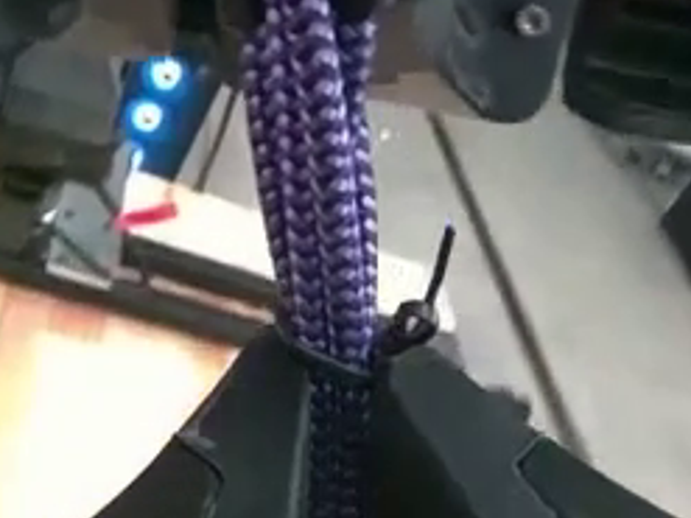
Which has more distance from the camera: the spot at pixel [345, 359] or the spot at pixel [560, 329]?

The spot at pixel [560, 329]

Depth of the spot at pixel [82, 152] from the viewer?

Roughly 576 millimetres

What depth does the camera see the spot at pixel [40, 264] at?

Roughly 606 millimetres

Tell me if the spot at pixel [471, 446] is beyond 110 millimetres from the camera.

No

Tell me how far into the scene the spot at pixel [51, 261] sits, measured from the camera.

Roughly 607 millimetres

